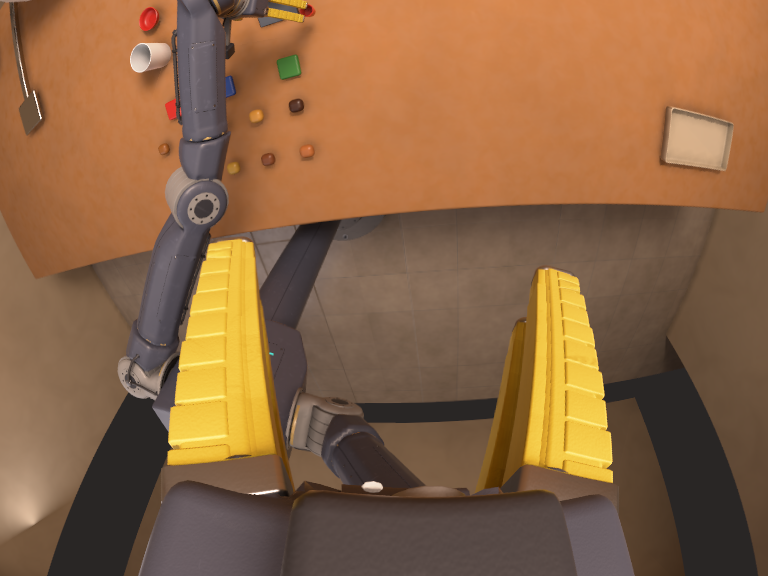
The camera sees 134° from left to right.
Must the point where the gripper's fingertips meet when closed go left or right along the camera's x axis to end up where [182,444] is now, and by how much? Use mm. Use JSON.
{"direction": "left", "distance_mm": 46}

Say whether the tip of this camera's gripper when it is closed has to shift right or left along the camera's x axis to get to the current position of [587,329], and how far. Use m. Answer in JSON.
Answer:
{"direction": "right", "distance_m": 0.065}

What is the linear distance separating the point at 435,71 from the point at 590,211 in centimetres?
141.4

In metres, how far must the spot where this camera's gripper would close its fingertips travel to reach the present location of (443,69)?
0.691

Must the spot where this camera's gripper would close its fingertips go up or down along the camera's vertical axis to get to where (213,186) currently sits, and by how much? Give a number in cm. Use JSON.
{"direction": "up", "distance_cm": 16.8}

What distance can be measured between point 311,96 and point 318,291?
1517 mm

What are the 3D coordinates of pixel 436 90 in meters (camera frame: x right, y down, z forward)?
(0.120, -0.450, 0.649)

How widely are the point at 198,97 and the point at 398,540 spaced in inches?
20.77

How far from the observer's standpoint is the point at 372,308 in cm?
214.3

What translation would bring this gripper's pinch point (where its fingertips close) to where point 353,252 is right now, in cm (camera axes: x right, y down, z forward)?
(-18.1, -20.7, 174.3)

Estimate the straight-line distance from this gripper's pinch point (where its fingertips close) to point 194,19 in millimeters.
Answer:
461

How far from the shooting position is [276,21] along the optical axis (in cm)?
55.3

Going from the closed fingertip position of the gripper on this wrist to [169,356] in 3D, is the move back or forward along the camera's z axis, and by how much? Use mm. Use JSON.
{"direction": "forward", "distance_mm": 453}

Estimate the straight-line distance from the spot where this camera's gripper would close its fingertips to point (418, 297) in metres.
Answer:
1.919

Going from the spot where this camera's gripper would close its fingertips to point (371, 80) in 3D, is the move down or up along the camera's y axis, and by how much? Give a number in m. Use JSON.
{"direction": "up", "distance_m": 0.474}

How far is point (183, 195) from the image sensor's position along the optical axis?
0.442m

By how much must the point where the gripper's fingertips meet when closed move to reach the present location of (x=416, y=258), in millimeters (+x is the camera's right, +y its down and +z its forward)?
(182, -171, 1731)

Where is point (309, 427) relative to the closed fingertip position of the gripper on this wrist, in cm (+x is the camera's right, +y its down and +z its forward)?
(-16.0, 29.1, 48.6)

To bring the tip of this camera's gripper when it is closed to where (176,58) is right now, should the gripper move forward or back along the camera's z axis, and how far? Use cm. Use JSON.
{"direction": "forward", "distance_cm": 18.2}

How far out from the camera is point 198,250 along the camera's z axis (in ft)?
1.736
